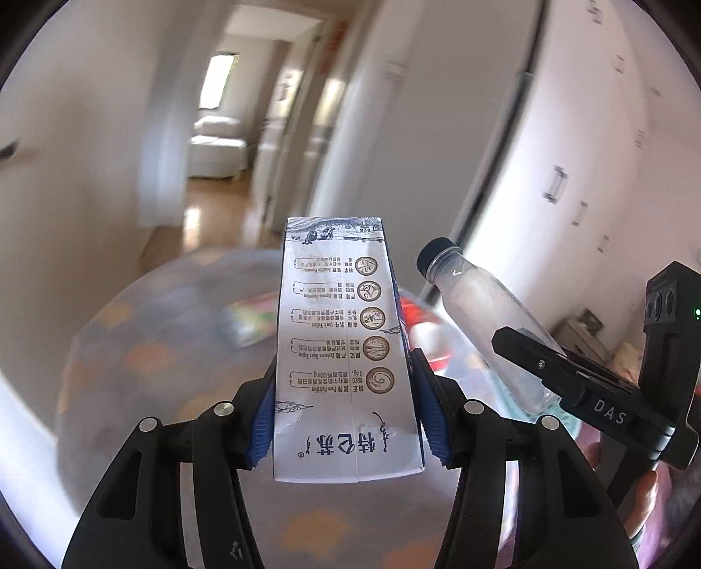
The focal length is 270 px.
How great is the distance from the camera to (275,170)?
7.155 feet

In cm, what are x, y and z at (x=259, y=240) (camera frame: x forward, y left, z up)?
(213.3, 75.9, 40.9)

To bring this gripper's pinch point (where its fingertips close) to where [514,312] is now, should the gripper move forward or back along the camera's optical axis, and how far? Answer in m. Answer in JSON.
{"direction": "forward", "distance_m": 0.029}

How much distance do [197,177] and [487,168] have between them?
3.53 metres

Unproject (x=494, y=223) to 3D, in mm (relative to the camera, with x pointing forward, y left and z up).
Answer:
(633, -387, 178)

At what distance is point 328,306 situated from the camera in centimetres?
11.9

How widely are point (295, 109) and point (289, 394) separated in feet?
7.54

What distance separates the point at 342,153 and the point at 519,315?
98.1 centimetres

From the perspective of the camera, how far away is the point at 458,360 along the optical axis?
38.9 centimetres

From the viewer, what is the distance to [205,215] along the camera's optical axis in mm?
2217

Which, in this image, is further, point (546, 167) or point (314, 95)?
point (314, 95)

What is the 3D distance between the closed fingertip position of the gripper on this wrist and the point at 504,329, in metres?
0.10

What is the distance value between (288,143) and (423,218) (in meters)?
1.66

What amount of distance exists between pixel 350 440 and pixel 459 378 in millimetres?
323

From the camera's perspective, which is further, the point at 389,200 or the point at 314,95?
the point at 314,95

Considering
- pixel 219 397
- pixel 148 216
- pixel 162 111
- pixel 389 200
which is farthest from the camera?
pixel 148 216

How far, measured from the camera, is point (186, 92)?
129.1 cm

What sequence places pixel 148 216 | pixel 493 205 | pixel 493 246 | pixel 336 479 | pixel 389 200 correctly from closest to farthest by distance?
pixel 336 479
pixel 493 205
pixel 493 246
pixel 389 200
pixel 148 216

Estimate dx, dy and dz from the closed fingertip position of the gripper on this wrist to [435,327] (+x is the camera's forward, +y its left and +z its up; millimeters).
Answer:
(186, -105, -11)

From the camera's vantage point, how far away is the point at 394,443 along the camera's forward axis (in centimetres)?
8.5

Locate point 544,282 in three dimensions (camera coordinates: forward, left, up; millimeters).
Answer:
(1086, -965, 35)

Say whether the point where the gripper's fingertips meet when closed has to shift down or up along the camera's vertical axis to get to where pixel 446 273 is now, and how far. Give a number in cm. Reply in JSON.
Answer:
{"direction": "up", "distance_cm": 4.6}

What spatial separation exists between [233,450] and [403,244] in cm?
84.0

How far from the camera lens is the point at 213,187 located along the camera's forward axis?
9.254 feet

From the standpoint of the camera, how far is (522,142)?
49.6cm

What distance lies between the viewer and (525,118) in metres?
0.46

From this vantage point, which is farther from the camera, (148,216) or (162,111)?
(148,216)
